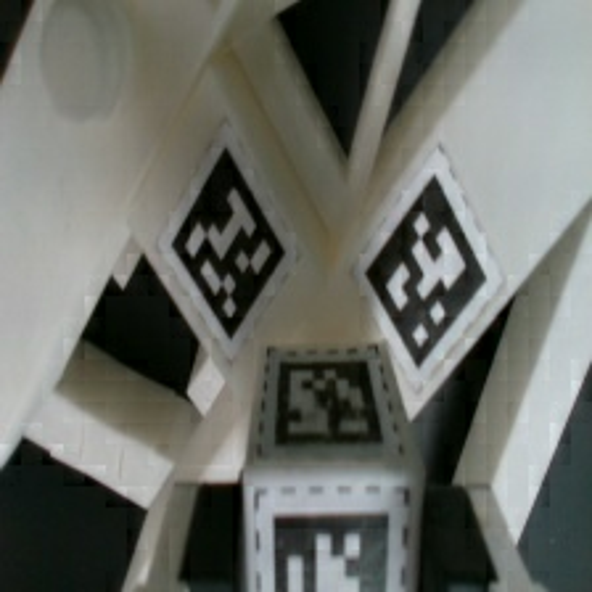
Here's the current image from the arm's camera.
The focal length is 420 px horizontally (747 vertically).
### What's the z-distance of pixel 233,342 from the camera? Reply in plain English.
Maybe 10.5 centimeters.

### Say the depth of pixel 543,540. Reply in plain English.
The camera is 23.2 centimeters from pixel 543,540.

### Give the depth of pixel 355,558 relative to the camera. Reply in plain English.
Depth: 7.0 centimeters.

### In this picture, how far from the camera is pixel 397,70? Reply in plain English.
About 9.7 centimeters.

### is pixel 107,218 more distant from the lens than pixel 329,91
No.

### Can you tell how far pixel 569,120 is from the camera? Reply in plain English.
8.8 centimeters, roughly.

